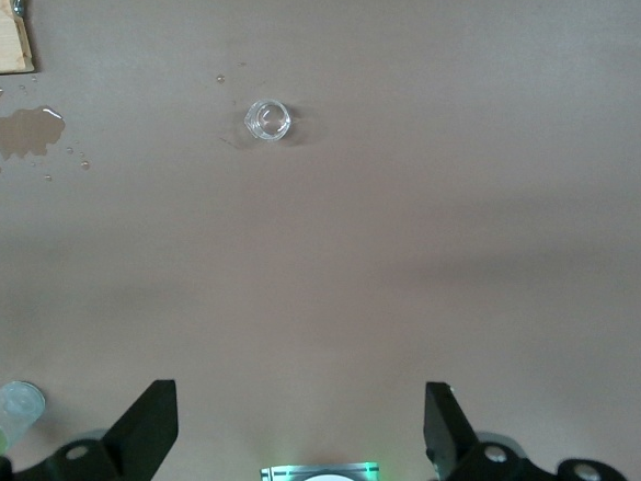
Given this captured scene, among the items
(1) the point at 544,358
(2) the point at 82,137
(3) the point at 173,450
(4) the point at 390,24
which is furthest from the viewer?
(3) the point at 173,450

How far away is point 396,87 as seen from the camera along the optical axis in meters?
0.53

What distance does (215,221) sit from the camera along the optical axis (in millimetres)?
586

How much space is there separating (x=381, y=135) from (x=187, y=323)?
0.39m

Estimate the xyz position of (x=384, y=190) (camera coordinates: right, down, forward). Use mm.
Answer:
(86, -68, 570)

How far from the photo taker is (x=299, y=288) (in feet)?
2.02

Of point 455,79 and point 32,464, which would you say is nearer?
point 455,79

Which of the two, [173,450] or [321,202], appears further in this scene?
[173,450]

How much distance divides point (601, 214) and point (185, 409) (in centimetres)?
68.5

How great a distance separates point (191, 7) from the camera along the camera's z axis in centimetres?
50.8

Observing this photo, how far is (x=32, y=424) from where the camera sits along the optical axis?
25.90 inches

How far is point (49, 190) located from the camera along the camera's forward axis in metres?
0.58

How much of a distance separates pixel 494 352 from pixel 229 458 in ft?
1.52

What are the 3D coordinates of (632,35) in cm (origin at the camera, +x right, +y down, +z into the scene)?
(38.7, -25.4, 50.9)

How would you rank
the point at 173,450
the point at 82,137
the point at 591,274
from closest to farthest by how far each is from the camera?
the point at 82,137, the point at 591,274, the point at 173,450

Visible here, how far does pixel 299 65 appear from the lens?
1.725 feet

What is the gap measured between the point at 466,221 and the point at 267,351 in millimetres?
347

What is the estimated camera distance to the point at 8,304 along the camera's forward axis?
2.058 feet

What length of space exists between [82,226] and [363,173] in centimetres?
39.3

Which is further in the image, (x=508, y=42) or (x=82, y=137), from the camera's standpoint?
(x=82, y=137)

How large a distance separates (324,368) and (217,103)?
16.22 inches

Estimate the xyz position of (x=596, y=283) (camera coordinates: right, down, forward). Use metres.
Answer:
(0.405, 0.063, 0.606)

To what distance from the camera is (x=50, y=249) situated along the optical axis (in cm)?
60.2
